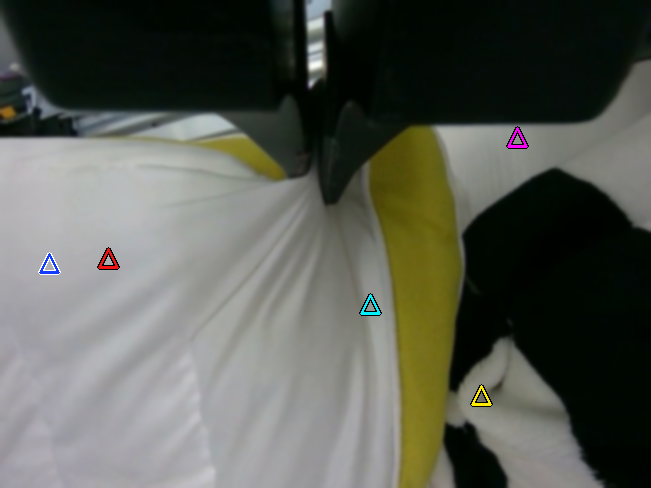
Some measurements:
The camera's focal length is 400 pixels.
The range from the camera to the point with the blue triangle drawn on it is 195 mm.
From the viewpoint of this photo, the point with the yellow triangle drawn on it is 156 mm away.
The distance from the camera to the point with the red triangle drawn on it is 184 mm.
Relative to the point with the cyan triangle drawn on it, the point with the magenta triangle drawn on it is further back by 101 mm.
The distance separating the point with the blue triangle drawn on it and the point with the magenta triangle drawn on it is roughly 278 mm.
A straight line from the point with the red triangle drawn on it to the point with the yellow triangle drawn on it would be 173 mm long.
